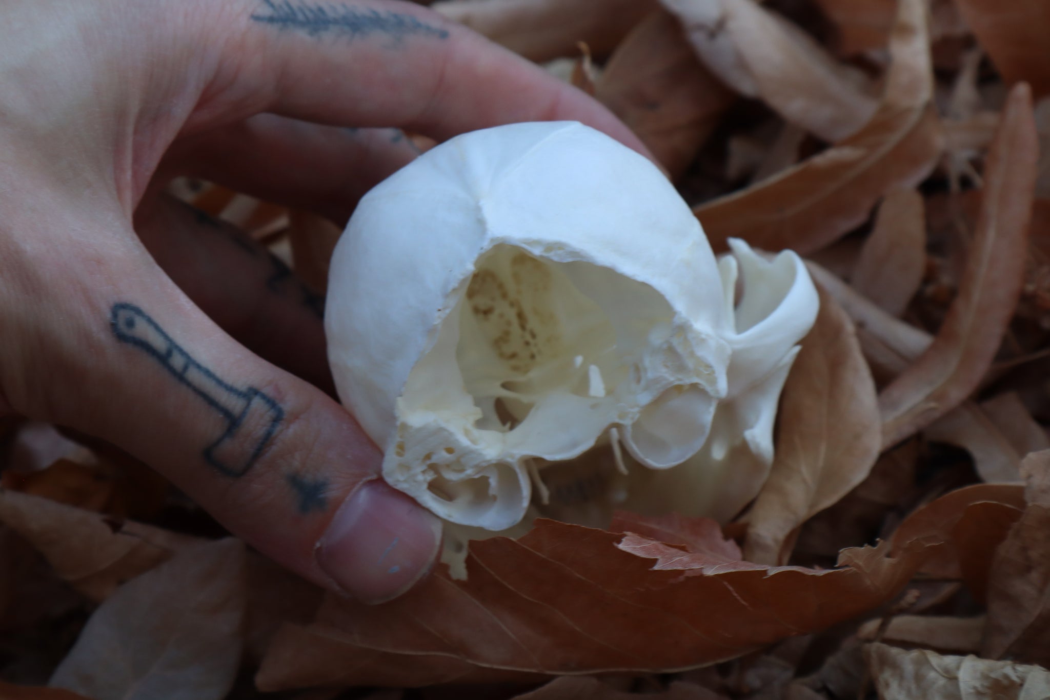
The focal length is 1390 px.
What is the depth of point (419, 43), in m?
0.27
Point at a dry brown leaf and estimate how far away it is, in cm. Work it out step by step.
Location: (582, 608)
Edges: (267, 656), (939, 540)
Apparent size = √((939 - 267)² + (656 - 540)²) = 682 px
Physical size ≈ 10.6 cm
Distance = focal length × physical size / apparent size = 1390 × 10.6 / 682 = 21.6 cm
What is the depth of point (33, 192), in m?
0.20
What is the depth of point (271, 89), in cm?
24.9
